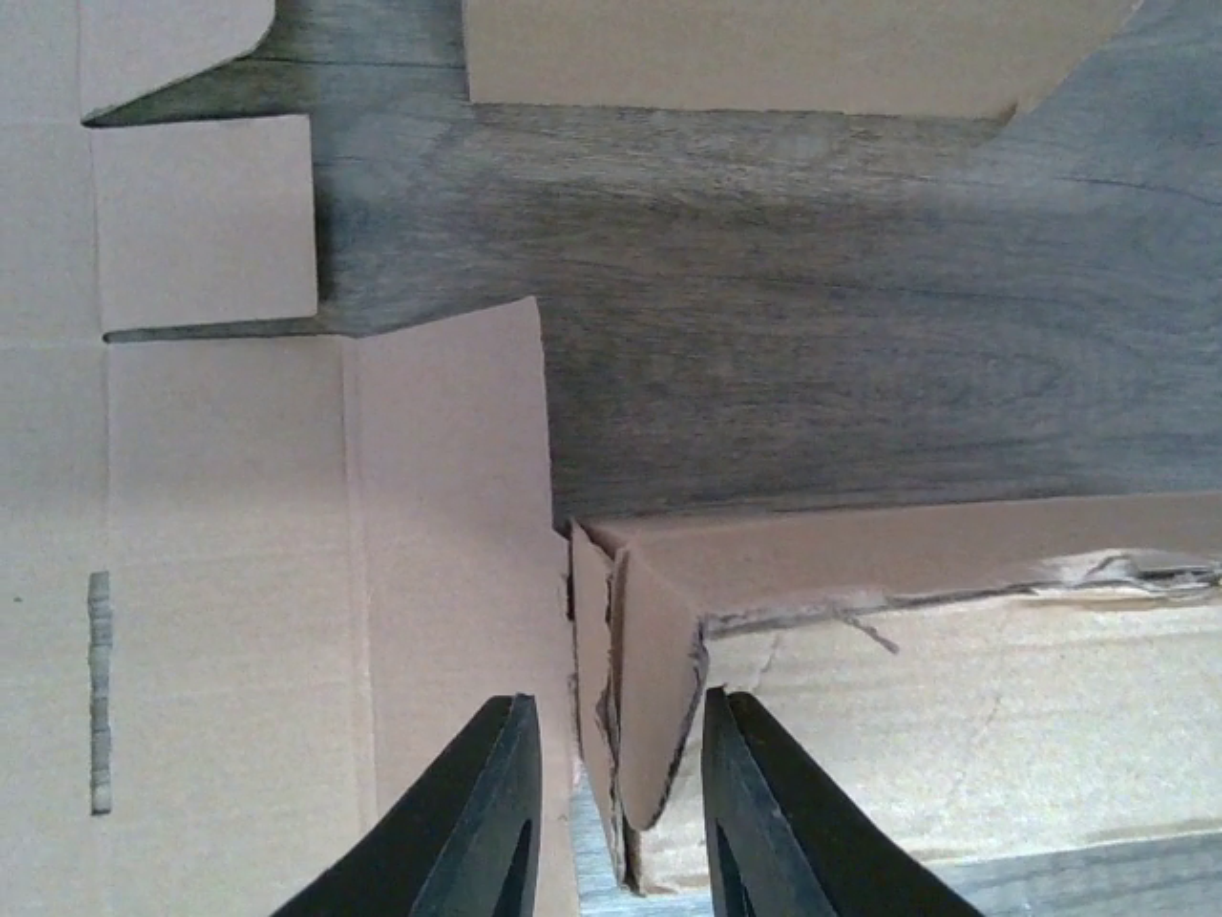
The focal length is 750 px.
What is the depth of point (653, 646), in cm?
10.3
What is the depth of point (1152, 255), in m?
0.26
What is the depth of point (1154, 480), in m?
0.24
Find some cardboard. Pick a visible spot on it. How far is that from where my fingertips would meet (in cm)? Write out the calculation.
Where the fingertips would meet: at (623, 737), depth ≈ 9.5 cm
Cardboard: at (961, 58), depth ≈ 21.8 cm
Forward = object depth - fingertip depth = 21.8 - 9.5 = 12.3 cm
Right of the fingertips ≈ 10.0 cm
Down from the fingertips ≈ -15.4 cm
Total distance = √(forward² + right² + down²) = √(12.3² + 10.0² + (-15.4)²) = 22.1 cm
